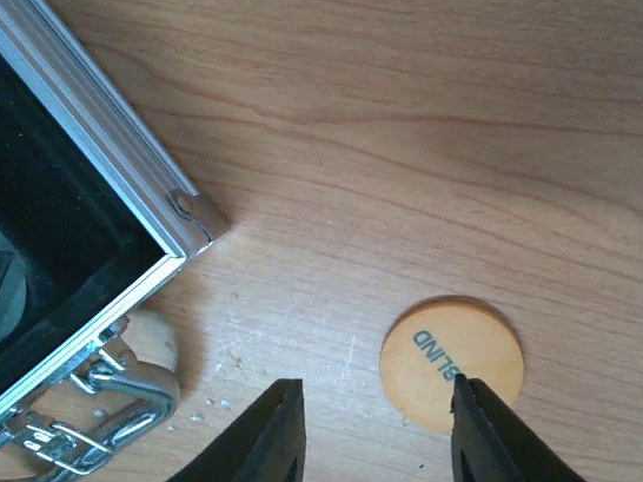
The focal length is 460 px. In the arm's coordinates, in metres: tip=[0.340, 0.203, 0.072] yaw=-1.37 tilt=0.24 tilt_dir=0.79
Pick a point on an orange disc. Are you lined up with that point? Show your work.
Orange disc: pixel (450, 362)
Going straight down, the gripper lands at: (404, 293)
Offset right in the image: about 0.016 m
Offset up in the image: about -0.024 m
Image right, in the arm's axes = (cos(yaw), sin(yaw)) = (cos(-1.37), sin(-1.37)) = (0.199, -0.980)
Image up, in the arm's axes = (-sin(yaw), cos(yaw)) = (0.980, 0.199)
Move = offset right * image right + offset up * image up = 0.016 * (0.199, -0.980) + (-0.024) * (0.980, 0.199) = (-0.020, -0.020) m
Goal = tip + move = (0.340, 0.203) + (-0.020, -0.020) = (0.320, 0.183) m
Distance to move = sqrt((-0.020)^2 + (-0.020)^2) = 0.028 m
Lined up (within 0.02 m)? 0.028 >= 0.02, so no
